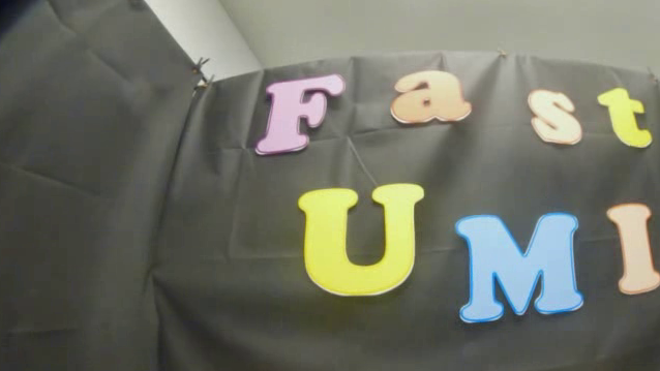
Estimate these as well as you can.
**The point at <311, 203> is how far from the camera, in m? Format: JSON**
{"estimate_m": 0.987}

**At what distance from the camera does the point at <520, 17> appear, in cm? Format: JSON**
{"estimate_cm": 169.3}

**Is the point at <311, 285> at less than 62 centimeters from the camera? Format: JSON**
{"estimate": false}

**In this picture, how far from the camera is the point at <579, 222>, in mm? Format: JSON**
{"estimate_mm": 763}

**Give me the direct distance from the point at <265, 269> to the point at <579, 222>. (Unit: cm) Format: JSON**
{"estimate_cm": 94.7}

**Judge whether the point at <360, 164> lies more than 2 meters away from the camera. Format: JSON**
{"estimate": false}

